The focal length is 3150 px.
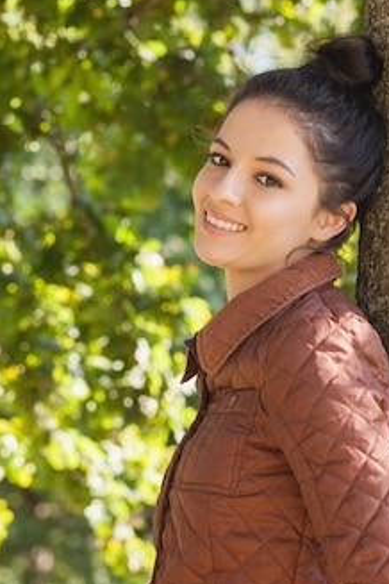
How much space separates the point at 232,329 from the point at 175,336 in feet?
28.1

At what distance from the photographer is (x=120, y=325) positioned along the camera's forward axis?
12.8 meters

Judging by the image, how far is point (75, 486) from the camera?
1364cm

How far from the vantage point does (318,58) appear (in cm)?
483

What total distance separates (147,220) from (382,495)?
1216 inches

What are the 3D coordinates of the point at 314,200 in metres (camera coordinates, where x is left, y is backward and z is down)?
(-0.18, -4.68, -0.14)

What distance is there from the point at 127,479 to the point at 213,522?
9.28 metres

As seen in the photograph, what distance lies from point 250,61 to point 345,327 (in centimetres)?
897

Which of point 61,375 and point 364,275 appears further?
point 61,375

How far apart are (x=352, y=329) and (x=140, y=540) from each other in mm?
10182

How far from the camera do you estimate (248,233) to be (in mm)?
4656

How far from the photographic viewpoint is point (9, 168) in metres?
13.1

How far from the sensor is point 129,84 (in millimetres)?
11845

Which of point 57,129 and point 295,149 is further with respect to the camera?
point 57,129

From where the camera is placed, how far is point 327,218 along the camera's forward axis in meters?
4.71

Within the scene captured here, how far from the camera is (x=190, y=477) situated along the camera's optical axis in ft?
14.5

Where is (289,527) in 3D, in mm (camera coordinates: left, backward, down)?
(-129, -4257, 318)

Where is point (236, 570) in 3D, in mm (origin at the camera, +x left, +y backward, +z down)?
(-57, -4273, 377)

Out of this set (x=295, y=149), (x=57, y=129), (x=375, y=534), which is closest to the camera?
(x=375, y=534)

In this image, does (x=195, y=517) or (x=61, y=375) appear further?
(x=61, y=375)

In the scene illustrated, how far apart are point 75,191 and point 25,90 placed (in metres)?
0.90

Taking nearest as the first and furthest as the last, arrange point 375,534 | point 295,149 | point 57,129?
point 375,534 < point 295,149 < point 57,129

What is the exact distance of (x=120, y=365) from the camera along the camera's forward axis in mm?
12967
